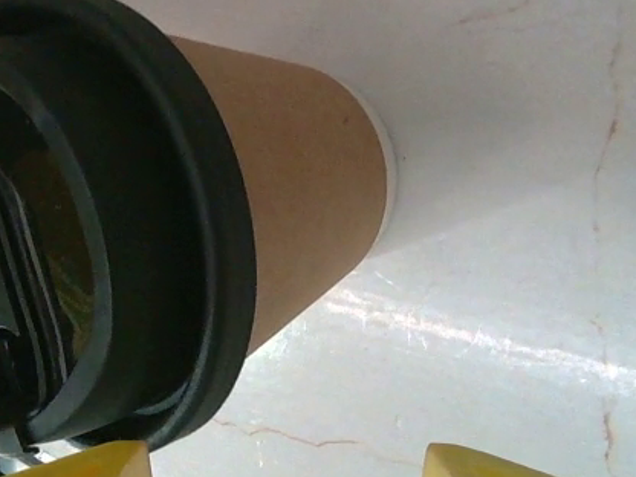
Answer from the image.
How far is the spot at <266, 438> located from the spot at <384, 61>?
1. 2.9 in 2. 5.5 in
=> 2. 5.5 in
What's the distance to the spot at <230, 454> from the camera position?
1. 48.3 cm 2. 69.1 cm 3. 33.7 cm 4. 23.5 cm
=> 4. 23.5 cm
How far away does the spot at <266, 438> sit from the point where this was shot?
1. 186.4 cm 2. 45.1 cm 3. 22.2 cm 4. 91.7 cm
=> 3. 22.2 cm
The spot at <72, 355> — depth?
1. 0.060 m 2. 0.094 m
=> 2. 0.094 m
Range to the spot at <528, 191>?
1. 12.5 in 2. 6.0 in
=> 2. 6.0 in
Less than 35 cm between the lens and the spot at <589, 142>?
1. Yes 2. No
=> 1. Yes
